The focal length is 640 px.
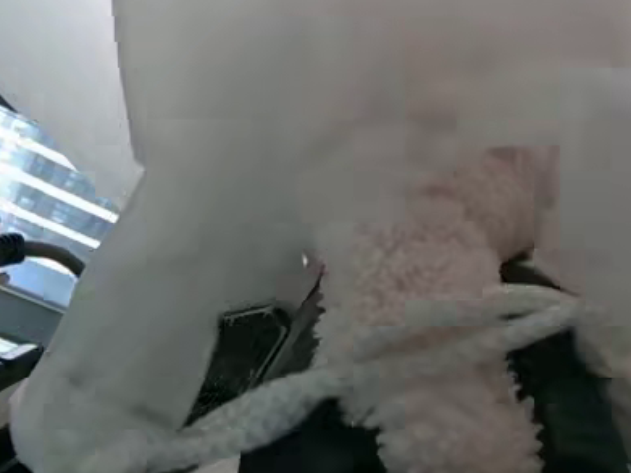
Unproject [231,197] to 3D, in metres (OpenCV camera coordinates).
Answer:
(-0.014, -0.007, 0.106)

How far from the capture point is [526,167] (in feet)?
0.272

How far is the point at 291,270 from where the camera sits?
10.8 centimetres

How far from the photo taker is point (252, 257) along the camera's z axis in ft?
0.356

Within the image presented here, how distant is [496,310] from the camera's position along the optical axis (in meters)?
0.061

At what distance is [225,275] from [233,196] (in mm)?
14

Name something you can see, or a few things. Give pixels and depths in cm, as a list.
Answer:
- towel (441, 296): 6.2 cm

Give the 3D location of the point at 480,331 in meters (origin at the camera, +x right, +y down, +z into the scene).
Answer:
(0.016, 0.009, 0.061)

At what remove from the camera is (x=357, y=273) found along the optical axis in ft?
0.214

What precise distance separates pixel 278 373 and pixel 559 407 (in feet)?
0.089

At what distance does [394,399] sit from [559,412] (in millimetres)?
15

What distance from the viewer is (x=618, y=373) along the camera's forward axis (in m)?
0.064

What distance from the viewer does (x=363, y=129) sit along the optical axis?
0.289ft

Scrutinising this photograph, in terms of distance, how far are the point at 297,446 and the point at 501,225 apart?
0.035m

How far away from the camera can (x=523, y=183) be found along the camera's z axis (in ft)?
0.266
